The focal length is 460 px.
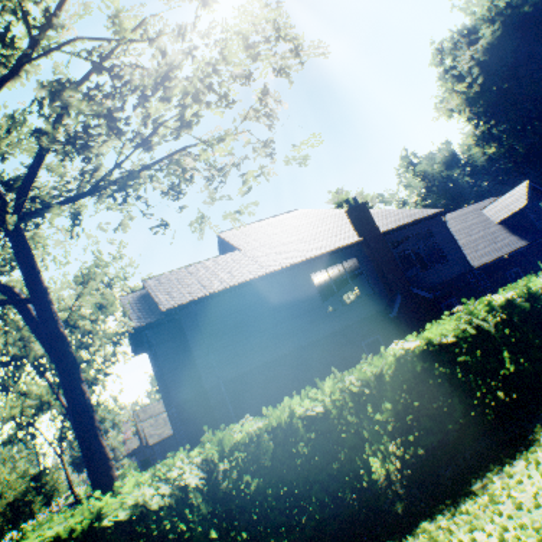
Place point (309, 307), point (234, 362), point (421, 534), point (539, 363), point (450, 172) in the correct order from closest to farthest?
point (421, 534)
point (539, 363)
point (234, 362)
point (309, 307)
point (450, 172)

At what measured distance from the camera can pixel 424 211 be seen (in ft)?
83.3

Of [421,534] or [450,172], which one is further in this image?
[450,172]

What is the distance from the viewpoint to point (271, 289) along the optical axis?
21.1 meters

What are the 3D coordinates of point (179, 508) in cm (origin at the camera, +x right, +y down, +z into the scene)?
(-152, 388, 856)

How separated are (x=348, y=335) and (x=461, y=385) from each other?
1059 centimetres

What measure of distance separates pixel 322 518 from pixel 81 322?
825 cm

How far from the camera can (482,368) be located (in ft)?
37.2

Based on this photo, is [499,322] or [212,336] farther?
[212,336]

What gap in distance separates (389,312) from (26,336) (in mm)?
15137

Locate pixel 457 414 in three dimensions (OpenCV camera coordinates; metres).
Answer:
(3.97, 2.93, 10.32)

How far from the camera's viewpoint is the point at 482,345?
1138 centimetres

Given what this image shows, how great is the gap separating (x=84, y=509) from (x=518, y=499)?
6.63 metres

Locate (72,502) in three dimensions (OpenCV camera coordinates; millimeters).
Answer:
(-22391, 25512, 57944)

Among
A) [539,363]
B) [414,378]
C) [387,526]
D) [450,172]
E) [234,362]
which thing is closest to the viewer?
[387,526]

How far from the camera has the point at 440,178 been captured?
240ft

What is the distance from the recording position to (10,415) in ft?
166

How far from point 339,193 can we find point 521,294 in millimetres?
57354

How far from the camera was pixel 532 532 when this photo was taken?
6212mm

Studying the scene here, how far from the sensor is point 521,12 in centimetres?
4146

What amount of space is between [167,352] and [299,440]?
10575 millimetres

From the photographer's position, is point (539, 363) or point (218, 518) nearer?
point (218, 518)

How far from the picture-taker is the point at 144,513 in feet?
28.2
